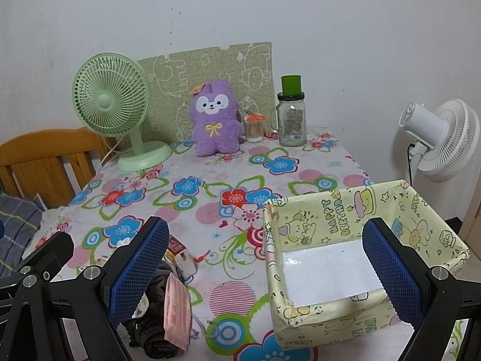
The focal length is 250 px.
### Along the horizontal axis of the image, is the purple plush toy at <213, 107> left or right of the green desk fan at <109, 85>?
right

### With the gripper camera view in mind, would the purple plush toy at <213, 107> be wider than 200 millimetres? Reply YES or NO.
NO

